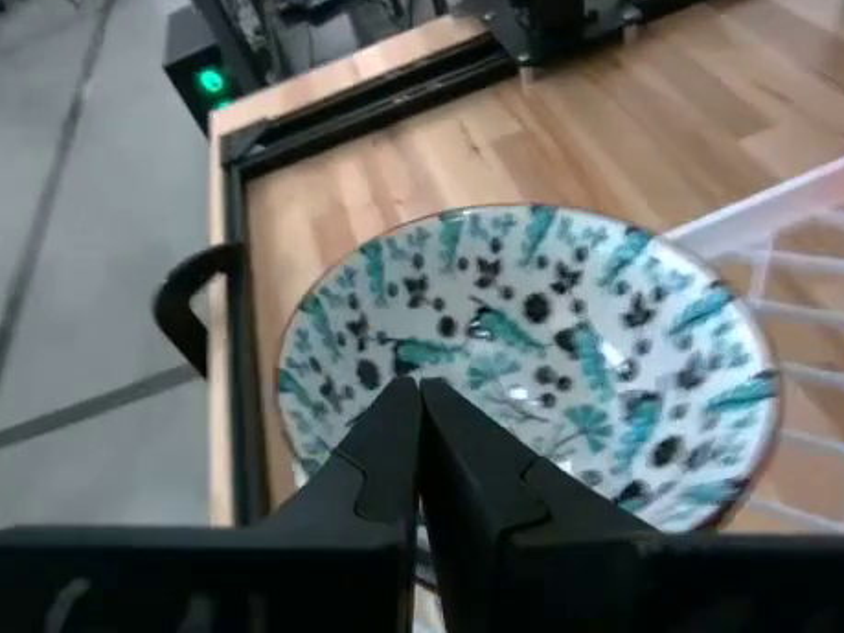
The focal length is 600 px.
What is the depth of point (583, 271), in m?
0.184
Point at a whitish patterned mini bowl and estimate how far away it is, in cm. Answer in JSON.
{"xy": [524, 300], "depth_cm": 19.8}
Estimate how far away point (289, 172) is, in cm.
63.2
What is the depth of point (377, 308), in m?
0.195
